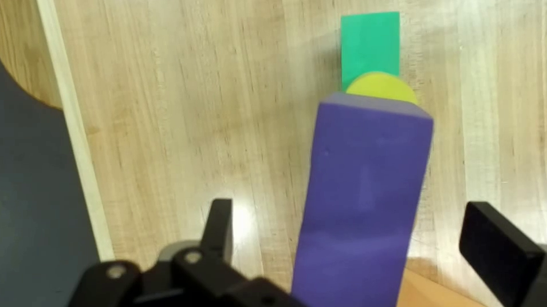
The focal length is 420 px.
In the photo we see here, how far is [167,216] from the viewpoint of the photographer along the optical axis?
41.9 centimetres

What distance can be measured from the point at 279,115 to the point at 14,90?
1.618m

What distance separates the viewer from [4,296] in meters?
1.860

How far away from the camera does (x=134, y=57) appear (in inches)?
15.42

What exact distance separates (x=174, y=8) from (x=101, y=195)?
200 millimetres

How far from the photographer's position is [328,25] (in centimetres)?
35.1

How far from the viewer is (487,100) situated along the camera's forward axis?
1.105ft

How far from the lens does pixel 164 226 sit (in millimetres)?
421

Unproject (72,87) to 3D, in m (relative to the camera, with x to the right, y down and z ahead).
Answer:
(-0.196, -0.065, 0.411)

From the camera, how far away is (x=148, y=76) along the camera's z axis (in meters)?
0.393

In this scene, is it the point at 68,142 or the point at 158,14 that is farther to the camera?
the point at 68,142

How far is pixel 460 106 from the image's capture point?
34.2 centimetres

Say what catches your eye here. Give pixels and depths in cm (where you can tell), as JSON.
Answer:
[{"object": "yellow cylinder", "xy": [381, 87], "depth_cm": 20.6}, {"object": "long purple block", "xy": [362, 208]}, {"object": "green arch", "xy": [371, 43], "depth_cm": 27.4}]

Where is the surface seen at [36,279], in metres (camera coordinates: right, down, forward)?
(-1.027, 0.550, 1.800)

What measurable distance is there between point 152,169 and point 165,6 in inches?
5.98

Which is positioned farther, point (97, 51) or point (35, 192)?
point (35, 192)

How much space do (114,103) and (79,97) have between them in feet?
0.123

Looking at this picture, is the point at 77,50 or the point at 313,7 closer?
the point at 313,7
